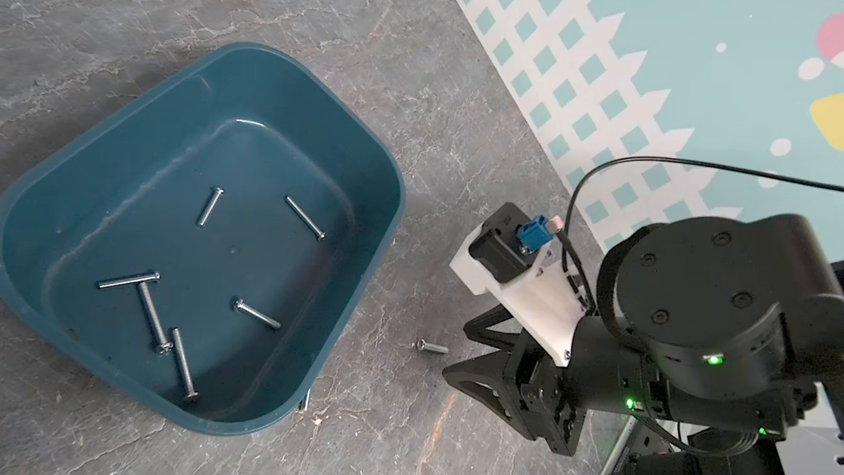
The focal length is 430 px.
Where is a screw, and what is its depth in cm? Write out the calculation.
Position in the image: (238, 302)
Edges: (233, 301), (280, 325)
Span in pixels = sqrt((280 - 233)^2 + (325 - 301)^2) = 53 px
Physical span: about 3.5 cm
Depth = focal length * physical span / span in pixels = 430 * 3.5 / 53 = 28.4 cm
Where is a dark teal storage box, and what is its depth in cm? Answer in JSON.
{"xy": [242, 124], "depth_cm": 34.6}
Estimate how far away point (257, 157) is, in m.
0.346
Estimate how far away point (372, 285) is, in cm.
37.4
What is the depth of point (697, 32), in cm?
55.2
